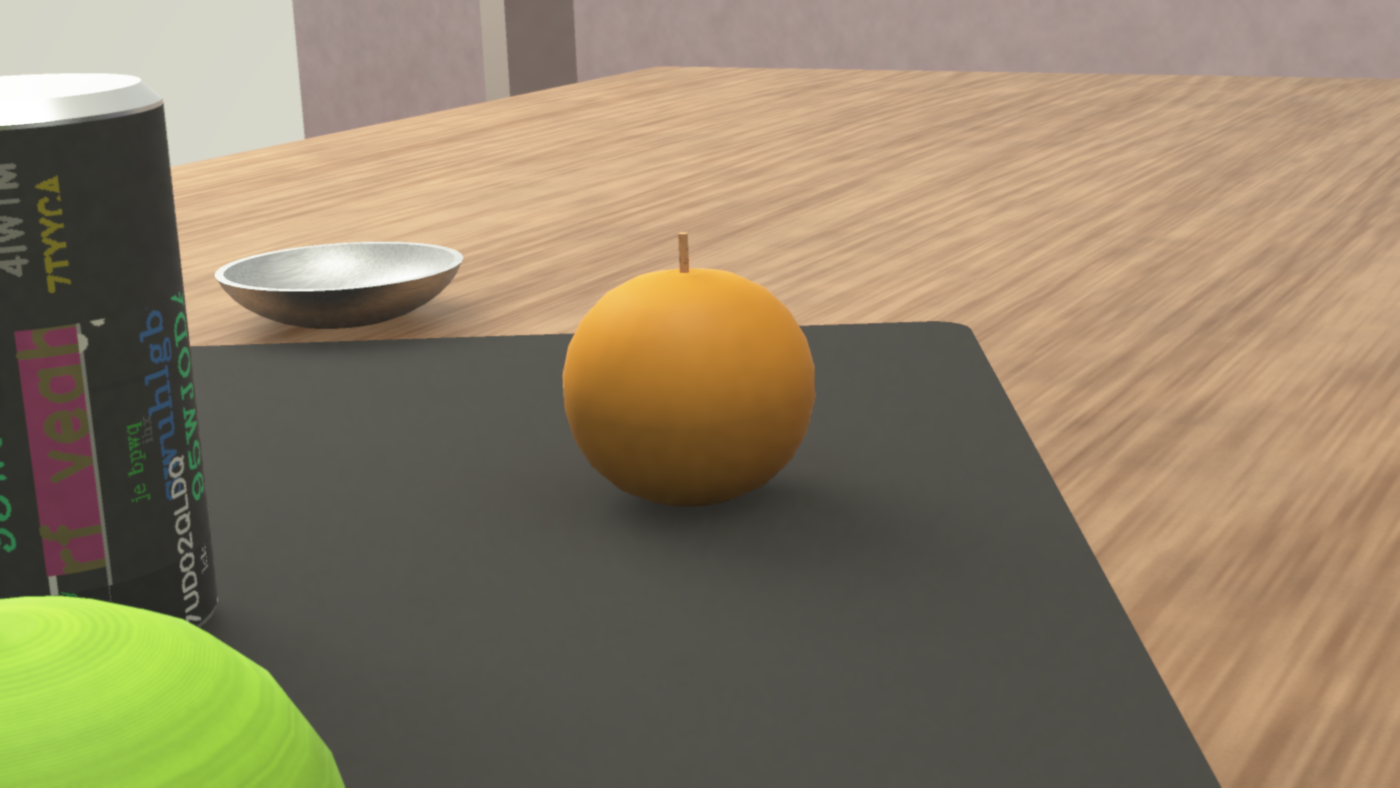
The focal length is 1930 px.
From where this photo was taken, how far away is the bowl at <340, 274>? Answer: 77.4cm
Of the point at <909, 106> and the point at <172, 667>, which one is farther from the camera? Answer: The point at <909, 106>
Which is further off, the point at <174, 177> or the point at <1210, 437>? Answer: The point at <174, 177>
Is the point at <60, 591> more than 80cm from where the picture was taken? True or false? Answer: False
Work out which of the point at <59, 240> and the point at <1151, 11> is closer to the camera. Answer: The point at <59, 240>
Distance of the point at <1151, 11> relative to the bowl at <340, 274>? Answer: 327.2cm
